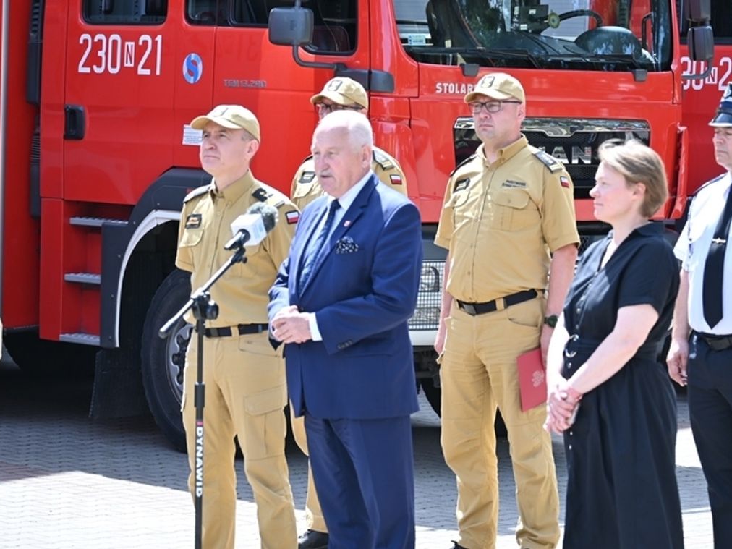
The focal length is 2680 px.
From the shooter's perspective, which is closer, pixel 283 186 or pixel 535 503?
pixel 535 503

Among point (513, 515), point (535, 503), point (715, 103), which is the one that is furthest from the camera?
point (715, 103)

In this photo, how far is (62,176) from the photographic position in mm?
15553

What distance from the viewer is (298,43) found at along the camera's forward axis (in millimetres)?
13211

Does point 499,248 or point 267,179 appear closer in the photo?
point 499,248

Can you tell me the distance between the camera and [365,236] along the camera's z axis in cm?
912

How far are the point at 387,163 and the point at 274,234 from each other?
1703mm

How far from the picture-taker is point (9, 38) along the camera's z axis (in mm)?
15715

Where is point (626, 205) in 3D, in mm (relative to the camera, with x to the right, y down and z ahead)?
(845, -223, 8709)

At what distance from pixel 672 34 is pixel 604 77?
88cm

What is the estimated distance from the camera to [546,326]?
11.0 meters

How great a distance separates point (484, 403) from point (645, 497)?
2.71m

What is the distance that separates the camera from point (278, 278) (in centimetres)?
972

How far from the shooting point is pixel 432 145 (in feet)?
46.4

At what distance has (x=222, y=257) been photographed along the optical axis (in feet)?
33.8

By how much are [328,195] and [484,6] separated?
5.27m

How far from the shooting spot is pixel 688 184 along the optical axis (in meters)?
19.5

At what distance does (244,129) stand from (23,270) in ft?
19.2

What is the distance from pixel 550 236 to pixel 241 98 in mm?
3480

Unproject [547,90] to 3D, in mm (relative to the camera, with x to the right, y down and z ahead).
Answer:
(990, -1008, 14645)

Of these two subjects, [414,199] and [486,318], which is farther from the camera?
[414,199]

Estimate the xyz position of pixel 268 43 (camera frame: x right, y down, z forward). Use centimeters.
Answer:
(-51, -121, 1402)

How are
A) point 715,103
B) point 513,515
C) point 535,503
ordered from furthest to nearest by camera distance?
point 715,103
point 513,515
point 535,503
